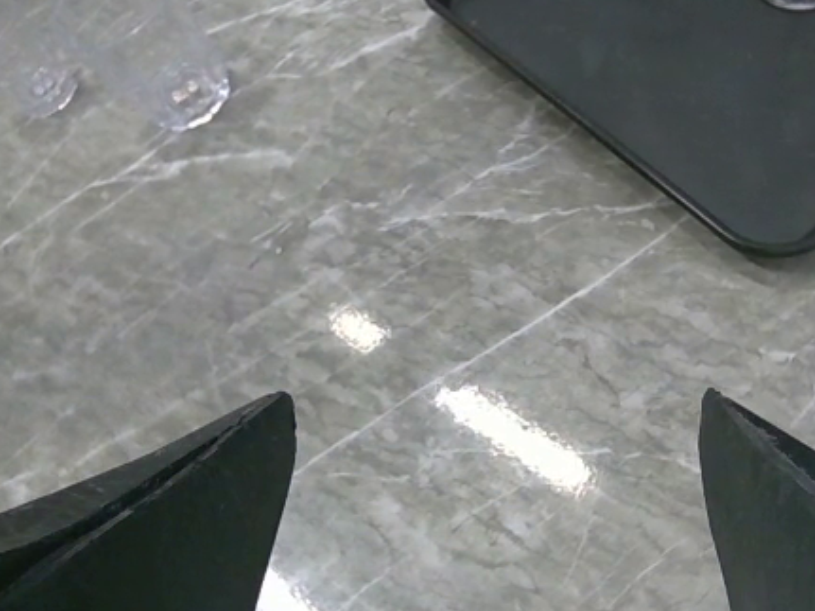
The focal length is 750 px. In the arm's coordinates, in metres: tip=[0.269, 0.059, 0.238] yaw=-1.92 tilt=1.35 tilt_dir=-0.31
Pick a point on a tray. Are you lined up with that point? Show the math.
Tray: pixel (713, 87)
Going straight down, the gripper lands at: (607, 574)
Offset right in the picture: about 0.081 m
Offset up in the picture: about 0.284 m
Picture right, in the arm's axes = (cos(yaw), sin(yaw)) = (cos(-1.92), sin(-1.92)) = (-0.342, -0.940)
Picture up, in the arm's axes = (-sin(yaw), cos(yaw)) = (0.940, -0.342)
Move = offset right * picture right + offset up * picture up = 0.081 * (-0.342, -0.940) + 0.284 * (0.940, -0.342) = (0.239, -0.173) m
Target = tip + move = (0.269, 0.059) + (0.239, -0.173) = (0.508, -0.114) m
Distance to move = sqrt(0.239^2 + (-0.173)^2) = 0.295 m
Lined up (within 0.02 m)? 0.295 >= 0.02, so no
